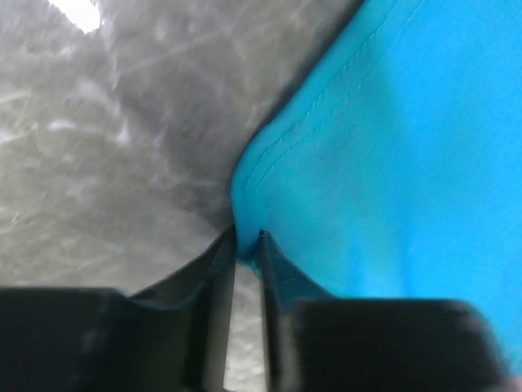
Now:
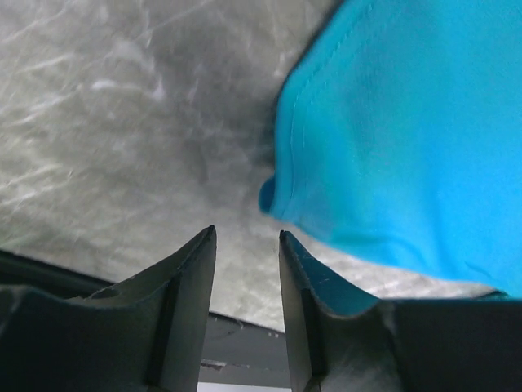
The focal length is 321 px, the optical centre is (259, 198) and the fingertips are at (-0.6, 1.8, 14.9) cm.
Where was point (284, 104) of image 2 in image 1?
[251, 157]
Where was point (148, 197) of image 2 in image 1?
[103, 247]
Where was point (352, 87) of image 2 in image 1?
[327, 146]
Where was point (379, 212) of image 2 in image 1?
[352, 270]
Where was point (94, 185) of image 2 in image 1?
[42, 233]
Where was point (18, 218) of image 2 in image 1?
out of view
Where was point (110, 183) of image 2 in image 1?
[62, 230]
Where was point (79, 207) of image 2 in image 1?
[23, 255]
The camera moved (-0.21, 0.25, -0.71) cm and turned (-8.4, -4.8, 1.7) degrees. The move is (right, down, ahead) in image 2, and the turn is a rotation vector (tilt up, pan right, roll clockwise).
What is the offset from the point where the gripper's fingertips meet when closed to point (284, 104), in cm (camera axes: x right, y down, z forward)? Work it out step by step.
In image 1: (251, 157)
Lens distortion: small
Without the rotation = (251, 157) rotated by (8.4, 4.8, -1.7) degrees = (276, 108)
Parallax in x = 276 - 284 = -8 px, too small to triangulate
Depth ≈ 13.0 cm
Right of the camera = (x - centre x) * depth / focal length = (284 - 259) * 13.0 / 321 = 1.0 cm
Down from the camera = (y - centre y) * depth / focal length = (104 - 198) * 13.0 / 321 = -3.8 cm
Offset = (right, down, depth) - fingertips = (1.0, -3.8, 13.0) - (-0.6, 1.8, 14.9) = (1.6, -5.6, -1.9) cm
Between the fingers? no
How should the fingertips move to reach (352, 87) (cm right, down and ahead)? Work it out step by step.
In image 1: (327, 146)
Lens distortion: small
Without the rotation = (327, 146) rotated by (8.4, 4.8, -1.7) degrees = (356, 92)
Parallax in y = 92 - 87 = 5 px, too small to triangulate
Depth ≈ 13.0 cm
Right of the camera = (x - centre x) * depth / focal length = (352 - 259) * 13.0 / 321 = 3.8 cm
Down from the camera = (y - centre y) * depth / focal length = (87 - 198) * 13.0 / 321 = -4.5 cm
Offset = (right, down, depth) - fingertips = (3.8, -4.5, 13.0) - (-0.6, 1.8, 14.9) = (4.4, -6.3, -1.9) cm
Between the fingers? no
